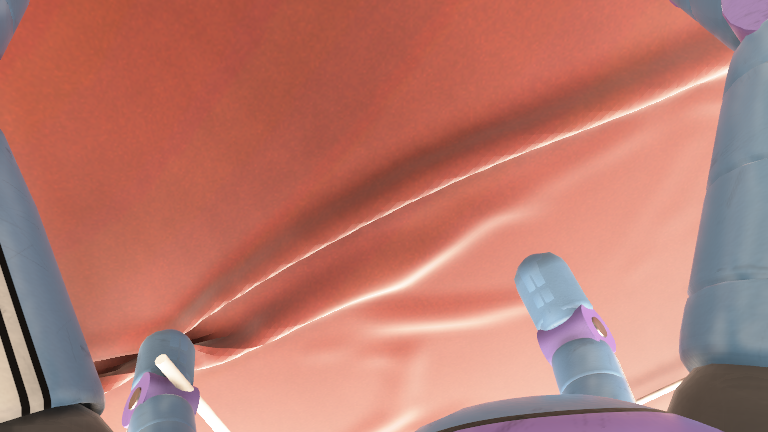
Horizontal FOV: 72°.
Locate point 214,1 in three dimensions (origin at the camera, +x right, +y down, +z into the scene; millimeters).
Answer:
(-71, -90, 223)

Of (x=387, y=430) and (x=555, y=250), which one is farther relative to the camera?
(x=387, y=430)

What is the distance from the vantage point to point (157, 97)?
9.40 inches

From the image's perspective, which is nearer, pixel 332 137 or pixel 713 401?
pixel 713 401

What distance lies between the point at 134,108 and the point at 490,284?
0.723 ft

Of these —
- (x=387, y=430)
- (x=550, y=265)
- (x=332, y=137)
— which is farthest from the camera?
(x=387, y=430)

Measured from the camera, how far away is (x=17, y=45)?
219 millimetres

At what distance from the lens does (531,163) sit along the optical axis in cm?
29.1

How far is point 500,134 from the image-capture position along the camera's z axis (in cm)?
26.4

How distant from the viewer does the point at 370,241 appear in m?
0.297

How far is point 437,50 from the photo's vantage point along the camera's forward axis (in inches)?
9.83

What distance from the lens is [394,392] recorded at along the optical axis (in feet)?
1.190

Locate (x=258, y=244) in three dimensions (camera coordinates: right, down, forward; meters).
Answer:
(-0.067, 0.015, 0.284)

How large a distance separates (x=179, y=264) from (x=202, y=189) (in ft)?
0.157

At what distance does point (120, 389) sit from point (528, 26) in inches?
12.16

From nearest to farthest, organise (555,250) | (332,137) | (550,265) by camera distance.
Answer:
(550,265) < (332,137) < (555,250)

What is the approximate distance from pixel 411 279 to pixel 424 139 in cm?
8.6

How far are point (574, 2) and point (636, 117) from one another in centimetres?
7.6

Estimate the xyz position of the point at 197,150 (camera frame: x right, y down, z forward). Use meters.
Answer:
(-0.089, -0.031, 0.255)

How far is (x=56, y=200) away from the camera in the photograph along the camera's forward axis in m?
0.255

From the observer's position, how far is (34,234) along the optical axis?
6.4cm

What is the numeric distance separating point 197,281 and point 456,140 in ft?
0.524

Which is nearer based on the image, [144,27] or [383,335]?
[144,27]
